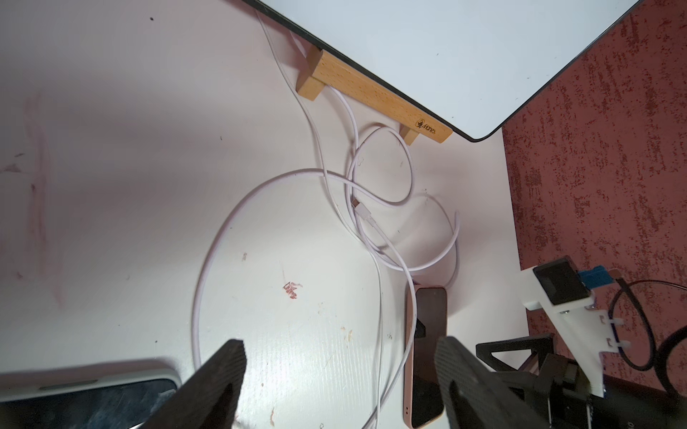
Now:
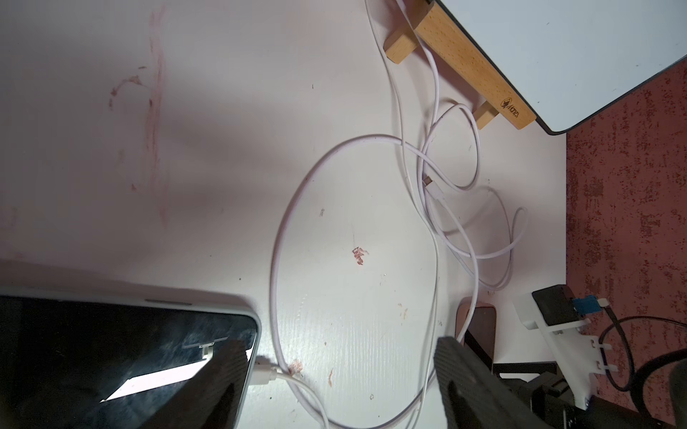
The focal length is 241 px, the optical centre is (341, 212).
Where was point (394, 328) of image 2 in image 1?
[339, 352]
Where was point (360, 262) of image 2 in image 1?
[293, 296]
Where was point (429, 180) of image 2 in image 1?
[357, 203]
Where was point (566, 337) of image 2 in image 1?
moved
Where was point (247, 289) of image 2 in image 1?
[166, 350]
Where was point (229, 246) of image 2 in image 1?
[140, 311]
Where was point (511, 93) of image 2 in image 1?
[422, 115]
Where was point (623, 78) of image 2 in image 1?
[519, 89]
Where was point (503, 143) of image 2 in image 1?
[436, 152]
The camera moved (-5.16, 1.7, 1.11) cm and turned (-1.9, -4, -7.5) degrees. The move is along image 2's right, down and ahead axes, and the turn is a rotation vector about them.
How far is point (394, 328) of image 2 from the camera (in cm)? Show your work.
In image 1: (339, 352)
Lens distortion: small, but non-square pixels can throw off triangulation
Depth: about 22.8 cm
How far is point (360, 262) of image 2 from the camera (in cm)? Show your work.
In image 1: (293, 296)
Lens distortion: small
With the camera's turn undone = (293, 296) rotated by (1.9, 4, 7.5) degrees = (301, 280)
Shift in x = 301 - 360 = -59 px
Pixels from centre = 301 - 341 = -40 px
Depth = (focal length * move right - pixels from centre * move ahead) / shift = (241 * (-5.16) - (-40) * 1.11) / (-59) = (-1243.56 - (-44.4)) / (-59) = -1199.16 / (-59) = 20.3 cm
